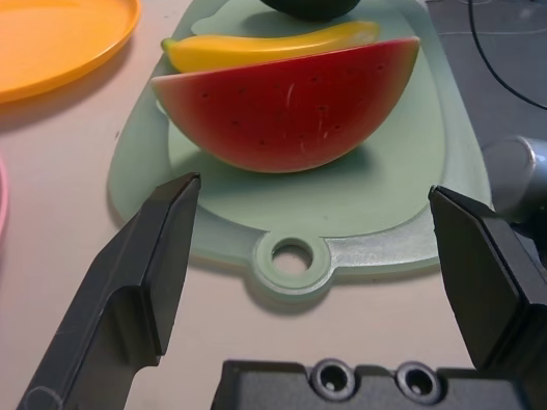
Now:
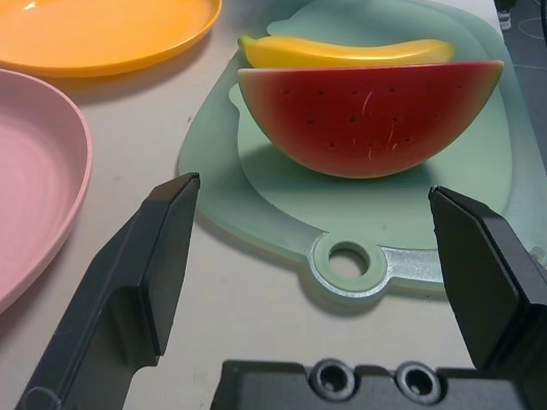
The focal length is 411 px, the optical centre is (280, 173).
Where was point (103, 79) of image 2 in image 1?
[20, 102]
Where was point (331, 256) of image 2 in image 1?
[275, 256]
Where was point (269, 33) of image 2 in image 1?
[194, 33]
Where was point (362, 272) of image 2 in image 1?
[307, 266]
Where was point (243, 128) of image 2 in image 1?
[173, 136]
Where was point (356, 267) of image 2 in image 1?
[301, 262]
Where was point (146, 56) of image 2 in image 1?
[63, 73]
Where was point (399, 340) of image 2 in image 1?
[349, 330]
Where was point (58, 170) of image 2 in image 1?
out of view
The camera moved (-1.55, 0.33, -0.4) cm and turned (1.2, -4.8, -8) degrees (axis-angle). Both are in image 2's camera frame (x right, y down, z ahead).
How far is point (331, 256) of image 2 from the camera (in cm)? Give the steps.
Same point in image 1: (275, 256)
Lens distortion: small
With the camera's turn undone = (275, 256) rotated by (-1.2, 4.8, 8) degrees = (297, 266)
Disparity in x = 297 − 331 = -34 px
Pixels from centre = 297 − 280 = 17 px
Depth = (focal length × move right − pixels from centre × move ahead) ÷ disparity = (411 × (-1.55) − 17 × (-0.4)) ÷ (-34) = (-637.05 − (-6.8)) ÷ (-34) = -630.25 ÷ (-34) = 18.5 cm
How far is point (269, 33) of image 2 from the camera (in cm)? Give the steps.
Same point in image 1: (194, 33)
Lens distortion: small
With the camera's turn undone = (194, 33) rotated by (-1.2, 4.8, 8) degrees = (249, 36)
Disparity in x = 249 − 269 = -20 px
Pixels from centre = 249 − 280 = -31 px
Depth = (focal length × move right − pixels from centre × move ahead) ÷ disparity = (411 × (-1.55) − (-31) × (-0.4)) ÷ (-20) = (-637.05 − 12.4) ÷ (-20) = -649.45 ÷ (-20) = 32.5 cm
